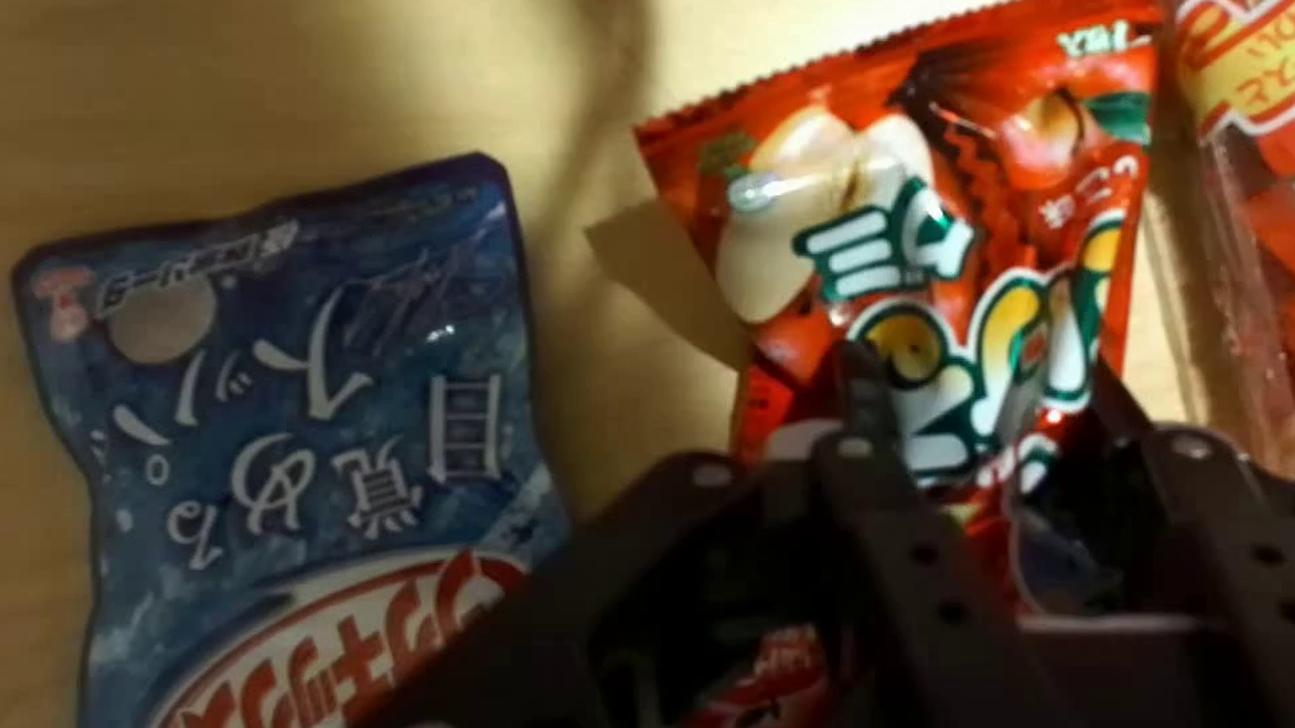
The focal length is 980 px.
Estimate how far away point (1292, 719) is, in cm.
7.4
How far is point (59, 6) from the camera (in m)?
0.172
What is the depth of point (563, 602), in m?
0.097
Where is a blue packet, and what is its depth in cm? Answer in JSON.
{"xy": [309, 435], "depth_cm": 16.0}
